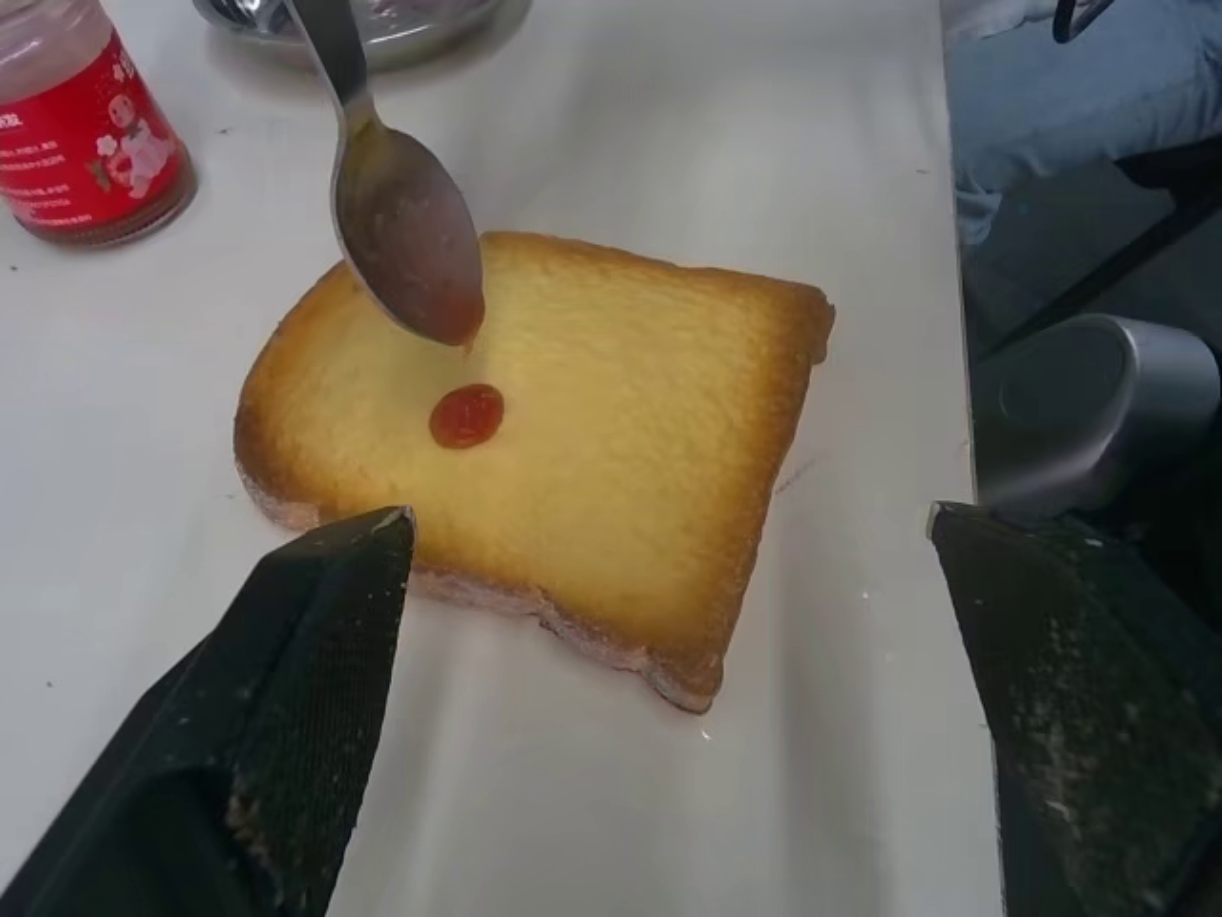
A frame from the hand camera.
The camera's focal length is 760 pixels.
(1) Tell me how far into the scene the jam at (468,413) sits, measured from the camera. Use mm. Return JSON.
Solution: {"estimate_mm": 174}
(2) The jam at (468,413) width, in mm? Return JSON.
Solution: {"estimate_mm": 17}
